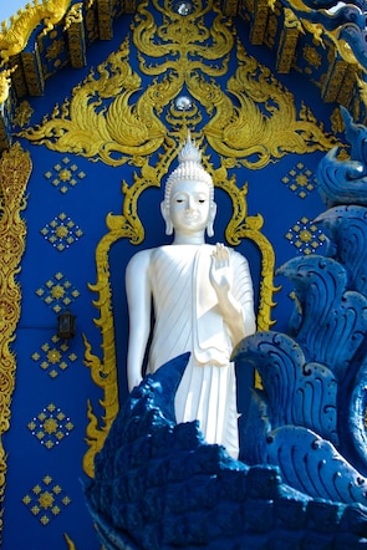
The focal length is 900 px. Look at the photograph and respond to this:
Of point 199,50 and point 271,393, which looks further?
point 199,50

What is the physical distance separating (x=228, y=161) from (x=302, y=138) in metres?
0.48

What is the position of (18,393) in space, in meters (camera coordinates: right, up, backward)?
(-0.85, -0.61, -4.65)

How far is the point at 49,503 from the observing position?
4.41 meters

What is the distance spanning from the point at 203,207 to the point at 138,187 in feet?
1.70

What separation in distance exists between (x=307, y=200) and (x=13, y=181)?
5.63ft

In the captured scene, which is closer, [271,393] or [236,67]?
[271,393]

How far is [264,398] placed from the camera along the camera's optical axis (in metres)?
1.33

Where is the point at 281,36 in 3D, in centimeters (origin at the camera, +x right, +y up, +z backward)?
(60, 144, -539)

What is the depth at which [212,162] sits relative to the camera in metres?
5.36

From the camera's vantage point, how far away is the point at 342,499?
1.19m

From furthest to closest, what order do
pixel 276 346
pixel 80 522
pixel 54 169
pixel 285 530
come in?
pixel 54 169 > pixel 80 522 > pixel 276 346 > pixel 285 530

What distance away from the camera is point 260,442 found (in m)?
1.26

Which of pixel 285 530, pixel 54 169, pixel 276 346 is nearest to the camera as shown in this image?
pixel 285 530

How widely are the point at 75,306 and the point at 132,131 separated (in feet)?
3.90

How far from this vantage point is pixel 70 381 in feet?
15.5

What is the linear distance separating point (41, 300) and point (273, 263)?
4.22 ft

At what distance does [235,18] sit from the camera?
5751 millimetres

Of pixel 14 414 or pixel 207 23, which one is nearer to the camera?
pixel 14 414

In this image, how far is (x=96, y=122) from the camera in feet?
17.7

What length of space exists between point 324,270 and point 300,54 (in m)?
4.34

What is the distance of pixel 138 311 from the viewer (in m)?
4.62

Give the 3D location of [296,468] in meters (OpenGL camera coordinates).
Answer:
(0.15, -0.26, -1.21)
